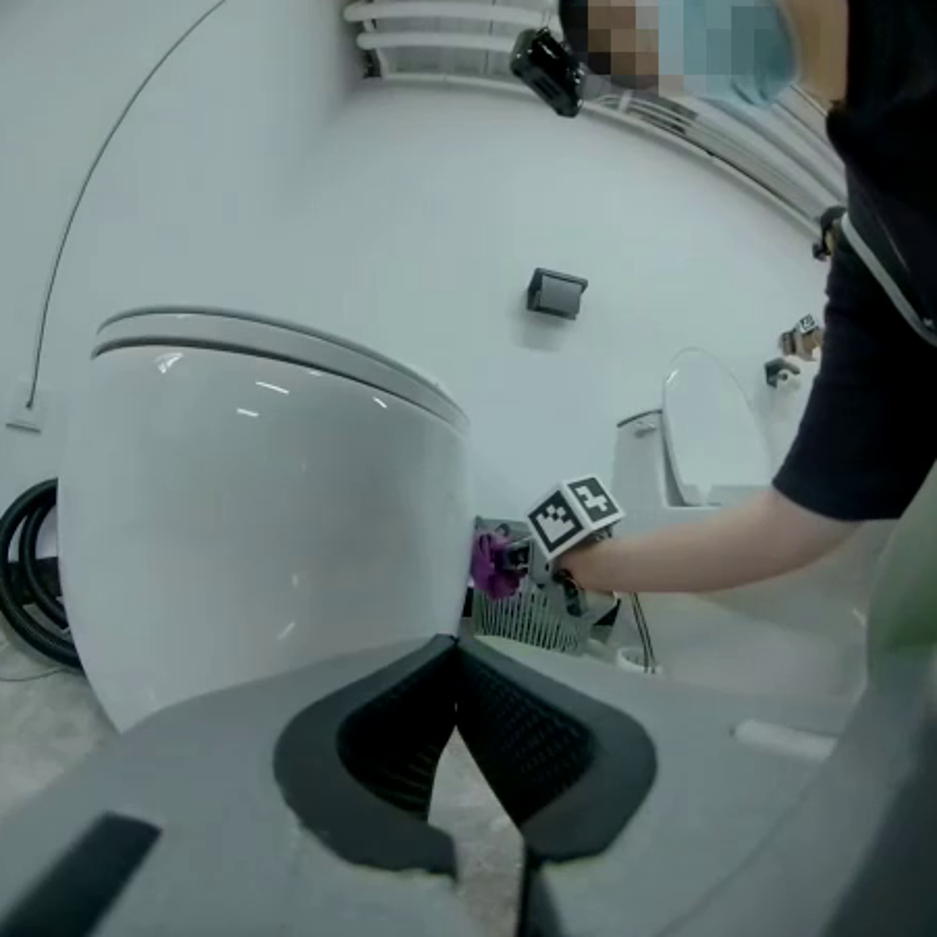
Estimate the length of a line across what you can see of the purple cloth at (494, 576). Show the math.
Actual size ~ 10.3 cm
Endpoints: (482, 535), (502, 599)
Apparent size = sqrt((502 - 482)**2 + (599 - 535)**2) = 67 px
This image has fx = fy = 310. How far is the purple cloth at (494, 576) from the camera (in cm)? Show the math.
Depth = focal length * actual size / apparent size = 310 * 10.3 / 67 = 47.7 cm
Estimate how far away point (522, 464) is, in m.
0.939
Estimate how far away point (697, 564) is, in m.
0.257
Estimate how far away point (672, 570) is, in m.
0.271
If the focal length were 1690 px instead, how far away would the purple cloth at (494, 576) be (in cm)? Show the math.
Depth = focal length * actual size / apparent size = 1690 * 10.3 / 67 = 259.8 cm
